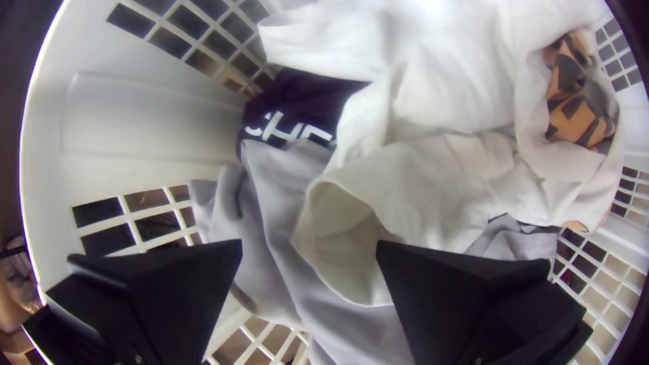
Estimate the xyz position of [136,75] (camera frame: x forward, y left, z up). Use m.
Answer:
(0.120, 0.124, 0.081)

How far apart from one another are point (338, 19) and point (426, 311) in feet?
0.543

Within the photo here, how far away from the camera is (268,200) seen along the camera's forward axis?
0.126 metres

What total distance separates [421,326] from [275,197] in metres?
0.095

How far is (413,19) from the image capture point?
0.379ft

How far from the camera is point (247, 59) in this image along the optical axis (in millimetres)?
186

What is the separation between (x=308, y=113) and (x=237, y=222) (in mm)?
83

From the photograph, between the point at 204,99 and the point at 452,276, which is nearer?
the point at 452,276

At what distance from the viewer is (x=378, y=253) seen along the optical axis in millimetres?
110

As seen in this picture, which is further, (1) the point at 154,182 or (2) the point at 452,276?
(1) the point at 154,182

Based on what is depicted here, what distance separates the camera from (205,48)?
0.501ft

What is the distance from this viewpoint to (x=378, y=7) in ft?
0.384

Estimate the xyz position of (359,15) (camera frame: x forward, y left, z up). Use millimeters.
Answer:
(120, -34, 112)

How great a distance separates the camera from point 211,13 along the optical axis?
0.132m

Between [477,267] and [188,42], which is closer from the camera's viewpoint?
[477,267]

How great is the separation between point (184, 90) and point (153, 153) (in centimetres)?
5.9

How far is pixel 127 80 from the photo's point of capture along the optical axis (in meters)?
0.116

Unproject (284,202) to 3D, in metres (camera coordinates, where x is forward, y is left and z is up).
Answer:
(0.126, 0.012, -0.008)

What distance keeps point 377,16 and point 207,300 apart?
179mm

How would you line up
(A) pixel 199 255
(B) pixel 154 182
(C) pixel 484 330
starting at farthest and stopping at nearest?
1. (B) pixel 154 182
2. (A) pixel 199 255
3. (C) pixel 484 330

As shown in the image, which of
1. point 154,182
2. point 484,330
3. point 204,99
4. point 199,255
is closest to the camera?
point 484,330

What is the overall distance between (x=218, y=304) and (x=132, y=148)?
0.129 meters

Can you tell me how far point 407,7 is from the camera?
0.113 meters
